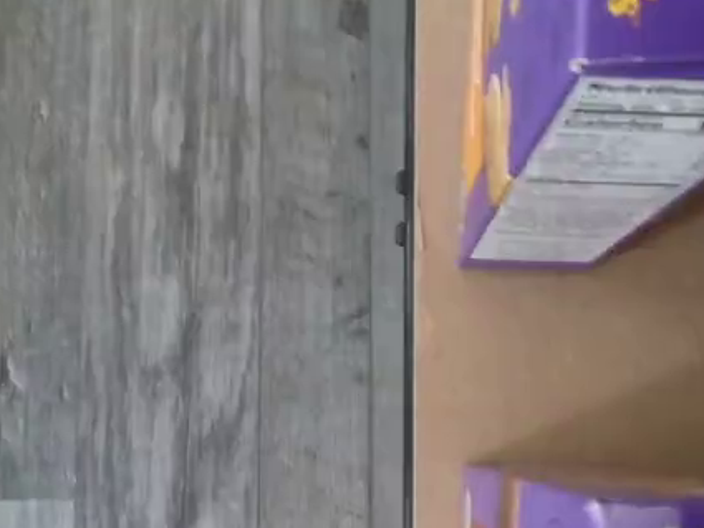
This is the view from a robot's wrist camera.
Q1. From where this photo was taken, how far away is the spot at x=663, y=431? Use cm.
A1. From the viewpoint of this photo, the spot at x=663, y=431 is 34.9 cm away.

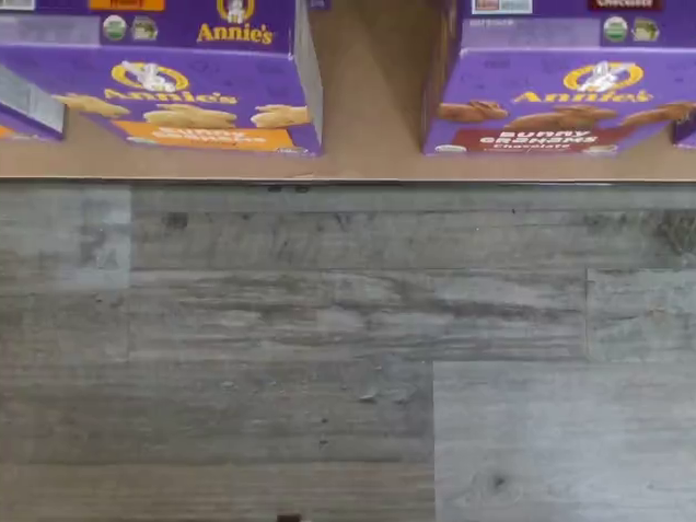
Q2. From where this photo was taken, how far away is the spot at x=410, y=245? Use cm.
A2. From the viewpoint of this photo, the spot at x=410, y=245 is 54.2 cm away.

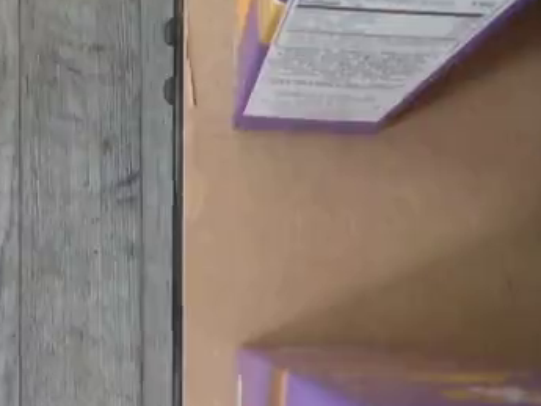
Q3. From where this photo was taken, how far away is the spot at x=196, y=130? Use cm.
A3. From the viewpoint of this photo, the spot at x=196, y=130 is 31.1 cm away.

